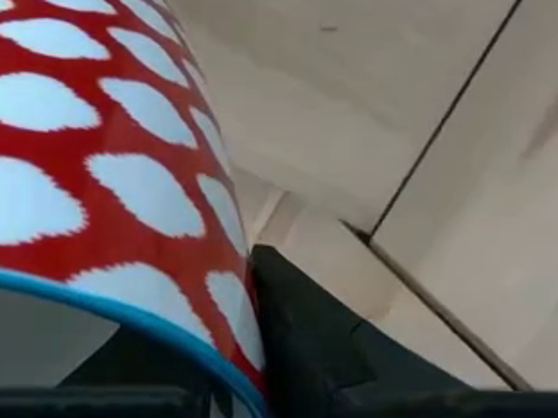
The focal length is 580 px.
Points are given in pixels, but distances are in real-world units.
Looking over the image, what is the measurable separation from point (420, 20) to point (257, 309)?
18.7 centimetres

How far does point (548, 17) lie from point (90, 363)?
0.992 ft

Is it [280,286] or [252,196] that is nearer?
[280,286]

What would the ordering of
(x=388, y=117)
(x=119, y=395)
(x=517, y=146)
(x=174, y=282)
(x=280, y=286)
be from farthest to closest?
(x=517, y=146), (x=388, y=117), (x=280, y=286), (x=174, y=282), (x=119, y=395)

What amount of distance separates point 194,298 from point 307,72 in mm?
179

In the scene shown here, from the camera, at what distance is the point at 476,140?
31.4 centimetres

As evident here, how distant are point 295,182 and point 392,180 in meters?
0.042

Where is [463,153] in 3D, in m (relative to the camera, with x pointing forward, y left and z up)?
(0.314, -0.092, 0.029)

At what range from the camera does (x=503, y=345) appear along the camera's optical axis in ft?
1.189

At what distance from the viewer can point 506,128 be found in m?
0.316

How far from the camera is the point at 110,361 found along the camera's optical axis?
2.49 inches

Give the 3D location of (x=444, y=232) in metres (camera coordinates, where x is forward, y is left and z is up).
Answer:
(0.327, -0.085, -0.012)

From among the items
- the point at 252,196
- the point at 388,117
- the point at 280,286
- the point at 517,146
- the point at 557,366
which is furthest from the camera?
the point at 557,366

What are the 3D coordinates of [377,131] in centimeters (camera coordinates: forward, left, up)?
(24.9, -3.9, 3.2)

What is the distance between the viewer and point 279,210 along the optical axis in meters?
0.300

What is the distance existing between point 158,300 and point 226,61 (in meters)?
0.175

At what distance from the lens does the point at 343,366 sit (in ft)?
0.219

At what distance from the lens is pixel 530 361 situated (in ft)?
1.217

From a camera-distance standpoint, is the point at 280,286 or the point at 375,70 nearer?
the point at 280,286

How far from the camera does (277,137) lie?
0.785 feet

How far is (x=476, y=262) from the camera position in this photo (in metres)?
0.339

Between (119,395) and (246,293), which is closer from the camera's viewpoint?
(119,395)
